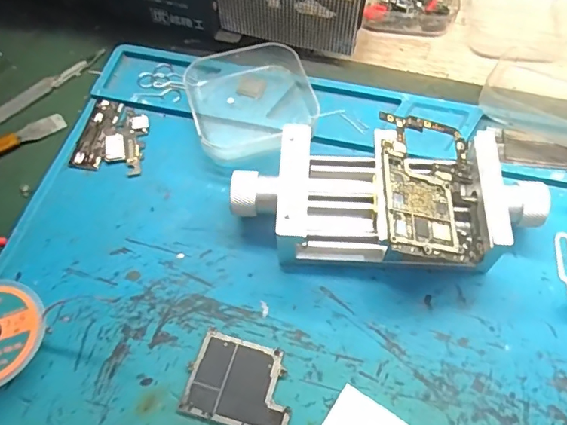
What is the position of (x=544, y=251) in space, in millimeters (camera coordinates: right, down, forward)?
(122, 18, 225)

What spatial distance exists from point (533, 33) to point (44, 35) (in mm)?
300

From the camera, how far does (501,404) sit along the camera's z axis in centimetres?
19.5

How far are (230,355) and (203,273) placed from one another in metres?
0.040

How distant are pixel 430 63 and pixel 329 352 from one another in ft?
0.600

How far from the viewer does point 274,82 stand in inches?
10.68

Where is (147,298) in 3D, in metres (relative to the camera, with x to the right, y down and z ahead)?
(-0.060, 0.038, 0.221)

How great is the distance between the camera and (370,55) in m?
0.294

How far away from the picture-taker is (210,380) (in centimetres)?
20.2

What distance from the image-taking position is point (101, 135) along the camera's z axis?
0.849 feet

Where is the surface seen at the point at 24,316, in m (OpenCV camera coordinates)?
(-0.106, 0.043, 0.205)

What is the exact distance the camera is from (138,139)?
0.258 m

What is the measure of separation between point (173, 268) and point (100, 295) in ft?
0.109

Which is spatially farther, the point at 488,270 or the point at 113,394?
the point at 488,270

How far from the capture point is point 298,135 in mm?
223

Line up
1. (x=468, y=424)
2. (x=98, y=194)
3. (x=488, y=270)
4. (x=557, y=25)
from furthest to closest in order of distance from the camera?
1. (x=557, y=25)
2. (x=98, y=194)
3. (x=488, y=270)
4. (x=468, y=424)

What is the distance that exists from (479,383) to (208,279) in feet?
0.405

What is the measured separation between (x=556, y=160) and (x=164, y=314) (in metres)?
0.209

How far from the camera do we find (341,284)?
0.723 ft

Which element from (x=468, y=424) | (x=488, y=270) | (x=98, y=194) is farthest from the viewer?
(x=98, y=194)

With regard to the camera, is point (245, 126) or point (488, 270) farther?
point (245, 126)

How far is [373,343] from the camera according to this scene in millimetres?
208
